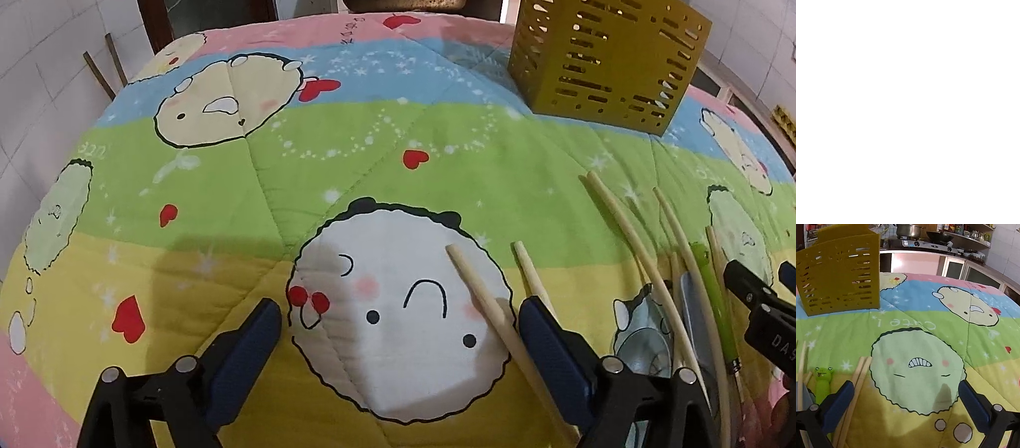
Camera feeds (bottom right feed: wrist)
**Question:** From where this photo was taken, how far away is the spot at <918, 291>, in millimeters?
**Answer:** I'd say 267 millimeters.

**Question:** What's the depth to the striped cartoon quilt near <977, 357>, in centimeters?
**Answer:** The depth is 15.7 centimeters.

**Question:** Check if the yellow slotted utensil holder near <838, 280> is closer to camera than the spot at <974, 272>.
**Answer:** Yes.

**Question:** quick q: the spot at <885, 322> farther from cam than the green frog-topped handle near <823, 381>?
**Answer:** Yes.

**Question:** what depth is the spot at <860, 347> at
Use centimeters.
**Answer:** 15.0 centimeters.

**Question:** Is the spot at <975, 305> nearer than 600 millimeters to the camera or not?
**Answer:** Yes.

